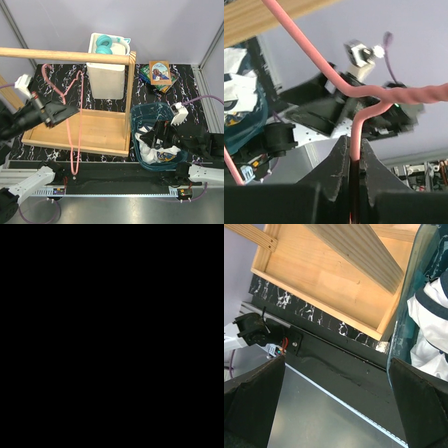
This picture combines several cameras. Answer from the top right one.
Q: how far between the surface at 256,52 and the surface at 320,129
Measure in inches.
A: Roughly 22.4 inches.
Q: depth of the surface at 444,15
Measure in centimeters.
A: It's 76.6 centimeters away.
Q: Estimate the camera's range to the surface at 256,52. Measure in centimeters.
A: Estimated at 88.8 centimeters.
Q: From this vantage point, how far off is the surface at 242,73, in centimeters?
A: I'd say 63.0 centimeters.
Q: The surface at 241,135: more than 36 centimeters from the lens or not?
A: yes
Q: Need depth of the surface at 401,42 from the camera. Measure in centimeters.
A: The depth is 83.6 centimeters.
